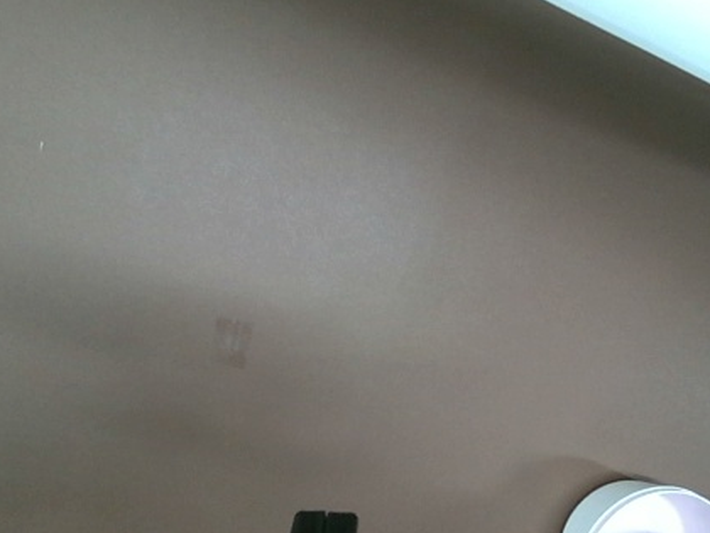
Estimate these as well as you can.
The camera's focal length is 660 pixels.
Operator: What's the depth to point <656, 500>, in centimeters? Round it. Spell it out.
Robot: forty-four centimetres
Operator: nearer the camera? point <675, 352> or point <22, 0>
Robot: point <22, 0>
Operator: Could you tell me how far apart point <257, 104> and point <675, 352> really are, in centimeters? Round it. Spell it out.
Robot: thirty-four centimetres
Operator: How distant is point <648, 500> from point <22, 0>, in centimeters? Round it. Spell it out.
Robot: fifty-one centimetres
